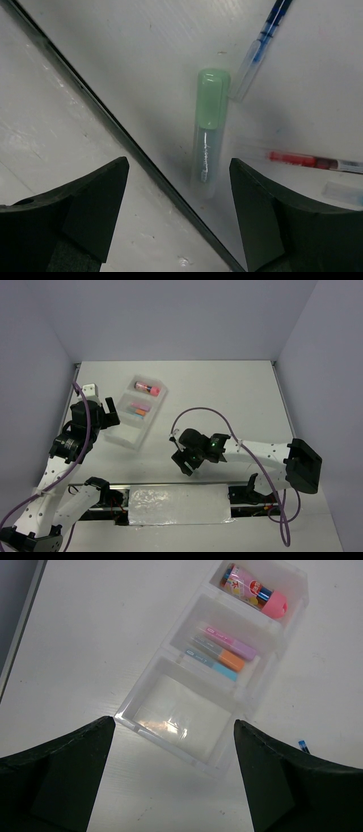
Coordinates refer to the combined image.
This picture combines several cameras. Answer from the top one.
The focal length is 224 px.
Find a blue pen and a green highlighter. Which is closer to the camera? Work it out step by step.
Blue pen: at (260, 45), depth ~ 16.2 cm
Green highlighter: at (208, 131), depth ~ 19.5 cm
Compare the depths: 16.2 < 19.5
Closer: blue pen
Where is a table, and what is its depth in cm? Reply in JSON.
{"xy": [142, 51], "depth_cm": 17.9}
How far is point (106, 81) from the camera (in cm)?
19.4
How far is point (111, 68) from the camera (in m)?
0.189
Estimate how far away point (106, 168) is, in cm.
12.1
